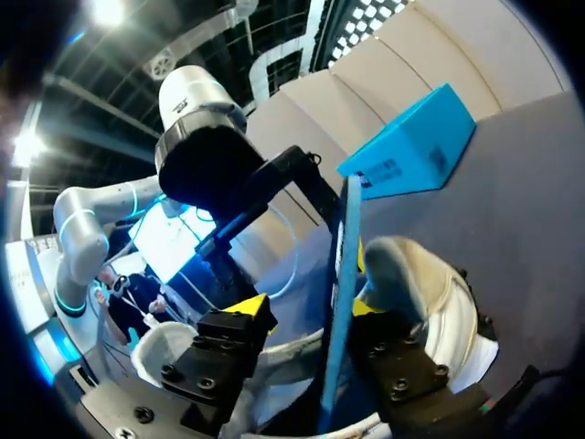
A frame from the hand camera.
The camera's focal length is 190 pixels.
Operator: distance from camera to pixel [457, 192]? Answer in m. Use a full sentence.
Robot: The estimated depth of pixel [457, 192] from the camera is 0.24 m.
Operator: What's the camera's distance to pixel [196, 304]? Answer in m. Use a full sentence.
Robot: The camera sees pixel [196, 304] at a depth of 1.91 m.
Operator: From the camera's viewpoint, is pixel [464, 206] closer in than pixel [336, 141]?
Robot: yes
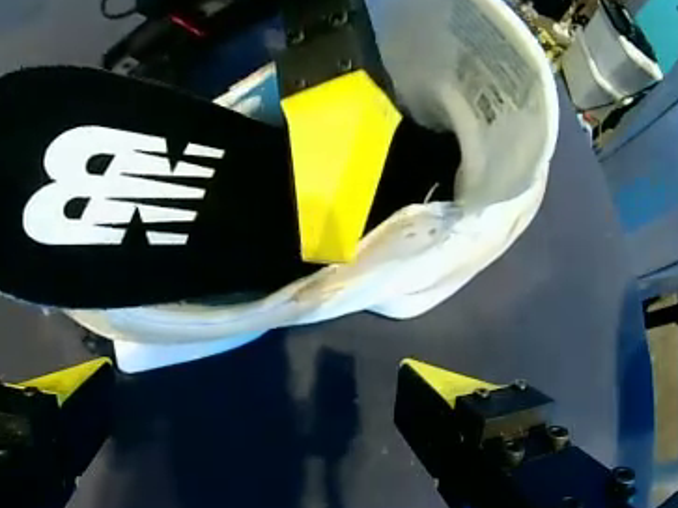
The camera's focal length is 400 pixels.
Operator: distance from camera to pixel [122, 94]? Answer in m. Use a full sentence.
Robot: The estimated depth of pixel [122, 94] from the camera is 0.06 m.
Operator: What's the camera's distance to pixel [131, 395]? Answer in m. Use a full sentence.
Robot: The camera sees pixel [131, 395] at a depth of 0.17 m.
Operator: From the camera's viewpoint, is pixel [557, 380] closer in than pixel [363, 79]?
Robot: no
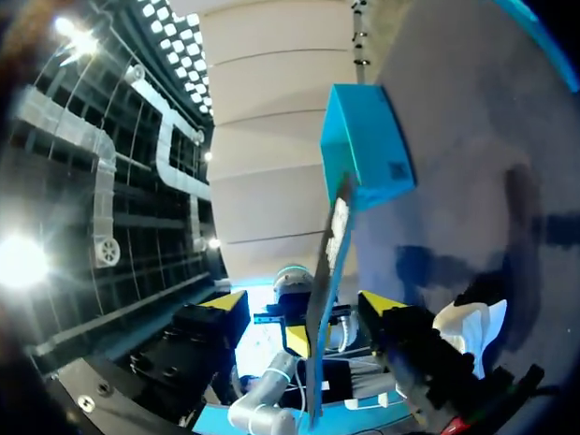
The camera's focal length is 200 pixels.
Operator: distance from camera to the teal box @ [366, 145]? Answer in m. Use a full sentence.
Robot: The estimated depth of the teal box @ [366, 145] from the camera is 0.39 m.
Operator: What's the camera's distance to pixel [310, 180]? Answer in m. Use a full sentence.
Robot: The camera sees pixel [310, 180] at a depth of 1.88 m.
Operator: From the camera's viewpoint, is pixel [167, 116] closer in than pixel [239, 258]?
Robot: no
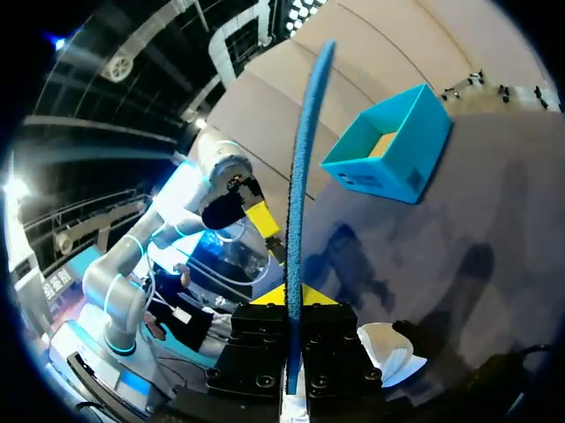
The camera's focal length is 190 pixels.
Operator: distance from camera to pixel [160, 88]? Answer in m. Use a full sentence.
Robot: The estimated depth of pixel [160, 88] from the camera is 2.85 m.
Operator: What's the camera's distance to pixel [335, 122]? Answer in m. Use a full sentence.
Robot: The camera sees pixel [335, 122] at a depth of 1.66 m.
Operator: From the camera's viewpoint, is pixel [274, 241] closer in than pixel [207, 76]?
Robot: yes
